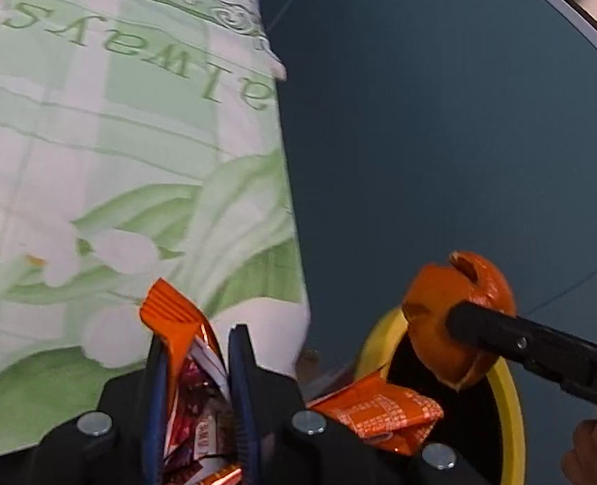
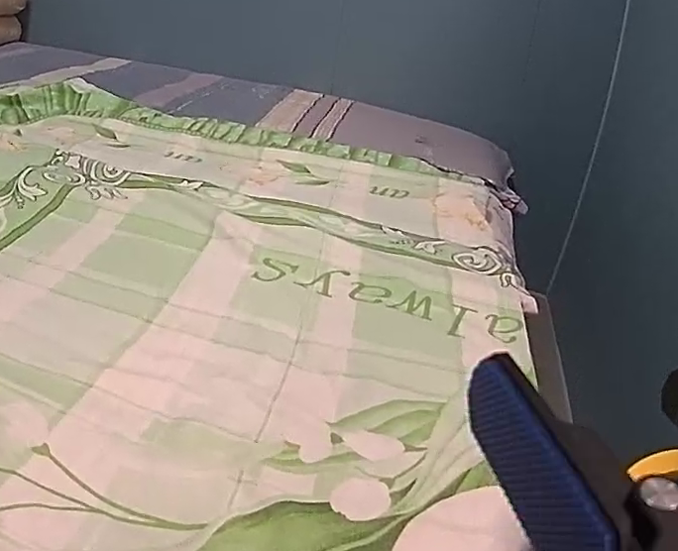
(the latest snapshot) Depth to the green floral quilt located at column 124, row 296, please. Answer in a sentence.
Looking through the camera, the green floral quilt located at column 124, row 296 is about 24.5 in away.
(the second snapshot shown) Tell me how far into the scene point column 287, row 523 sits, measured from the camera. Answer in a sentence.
The z-distance from the camera to point column 287, row 523 is 15.8 in.
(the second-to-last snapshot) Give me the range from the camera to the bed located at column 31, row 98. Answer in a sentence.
The camera depth at the bed located at column 31, row 98 is 12.0 in.
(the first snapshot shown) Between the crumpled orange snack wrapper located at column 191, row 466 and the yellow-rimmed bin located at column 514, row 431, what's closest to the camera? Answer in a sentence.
Between the crumpled orange snack wrapper located at column 191, row 466 and the yellow-rimmed bin located at column 514, row 431, the one closer to the camera is the crumpled orange snack wrapper.
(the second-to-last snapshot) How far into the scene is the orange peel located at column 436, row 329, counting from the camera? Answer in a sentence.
The estimated depth of the orange peel located at column 436, row 329 from the camera is 7.9 in.
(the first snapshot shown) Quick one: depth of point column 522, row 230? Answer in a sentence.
The camera sees point column 522, row 230 at a depth of 22.7 in.
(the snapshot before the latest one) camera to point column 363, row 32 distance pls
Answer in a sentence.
The picture puts point column 363, row 32 at a depth of 42.0 in.
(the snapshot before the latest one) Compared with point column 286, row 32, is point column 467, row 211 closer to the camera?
Yes.
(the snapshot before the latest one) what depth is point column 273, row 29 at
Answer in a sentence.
The distance between the camera and point column 273, row 29 comes out to 63.9 in.
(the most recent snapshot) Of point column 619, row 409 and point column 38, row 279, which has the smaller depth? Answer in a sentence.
Comparing how far point column 619, row 409 and point column 38, row 279 are from the camera, the nearer is point column 38, row 279.
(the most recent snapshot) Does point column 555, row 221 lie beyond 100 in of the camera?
No.
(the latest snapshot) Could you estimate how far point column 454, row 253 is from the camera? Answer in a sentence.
The picture puts point column 454, row 253 at a depth of 35.2 in.
